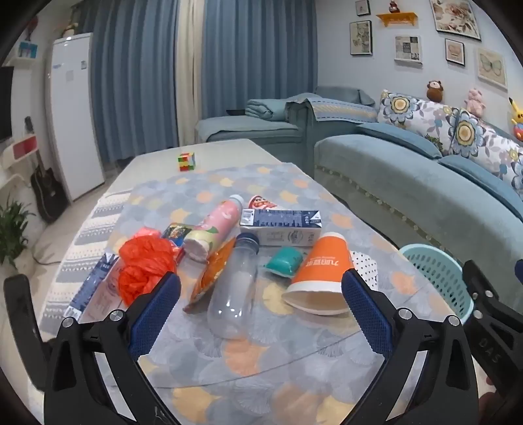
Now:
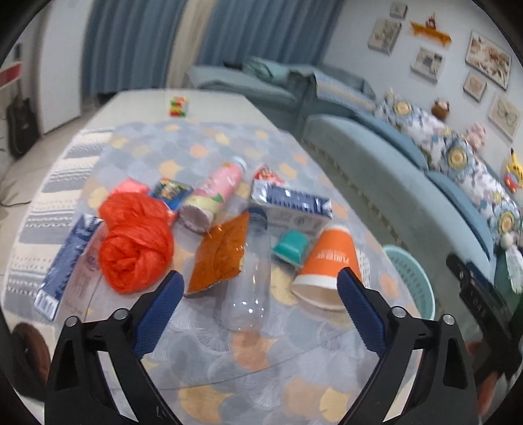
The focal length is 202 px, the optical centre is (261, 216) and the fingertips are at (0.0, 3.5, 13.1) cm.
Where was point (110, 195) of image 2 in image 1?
[128, 240]
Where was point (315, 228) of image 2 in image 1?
[311, 241]
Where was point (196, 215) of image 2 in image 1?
[196, 247]
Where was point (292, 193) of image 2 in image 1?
[277, 213]
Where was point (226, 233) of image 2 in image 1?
[217, 256]
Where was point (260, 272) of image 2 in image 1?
[243, 283]
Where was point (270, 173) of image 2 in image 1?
[262, 201]
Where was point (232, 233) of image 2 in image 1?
[220, 254]
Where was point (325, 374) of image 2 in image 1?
[324, 380]
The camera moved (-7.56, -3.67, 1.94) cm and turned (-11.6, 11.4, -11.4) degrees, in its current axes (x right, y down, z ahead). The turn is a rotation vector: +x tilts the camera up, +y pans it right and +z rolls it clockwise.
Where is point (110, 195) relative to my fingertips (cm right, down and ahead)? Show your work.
Match in image 1: (128, 240)
Lens distortion: noticeable, but triangulation still works here
Without the rotation = (128, 240) rotated by (11.6, -11.4, 11.4) degrees = (61, 163)
Shift in x = 61 - 110 = -49 px
Pixels from centre = 61 - 261 = -200 px
Depth = (focal length × move right - pixels from centre × move ahead) / shift = (202 × (-7.56) - (-200) × 1.94) / (-49) = (-1527.12 - (-388)) / (-49) = -1139.12 / (-49) = 23.2 cm
Right of the camera ≈ -22.0 cm
Down from the camera ≈ -3.1 cm
Offset = (right, down, depth) - fingertips = (-22.0, -3.1, 23.2) - (0.0, 3.5, 13.1) = (-22.0, -6.6, 10.1) cm
Would closing now pinch that exact spot? no
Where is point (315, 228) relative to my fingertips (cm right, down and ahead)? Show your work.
Match in image 1: (311, 241)
Lens distortion: small
Without the rotation = (311, 241) rotated by (11.6, -11.4, 11.4) degrees = (268, 205)
Shift in x = 268 - 315 = -47 px
Pixels from centre = 268 - 261 = 7 px
Depth = (focal length × move right - pixels from centre × move ahead) / shift = (202 × (-7.56) - 7 × 1.94) / (-47) = (-1527.12 - 13.58) / (-47) = -1540.7 / (-47) = 32.8 cm
Right of the camera ≈ 9.0 cm
Down from the camera ≈ 1.8 cm
Offset = (right, down, depth) - fingertips = (9.0, 1.8, 32.8) - (0.0, 3.5, 13.1) = (9.0, -1.7, 19.7) cm
Would closing now pinch that exact spot? no
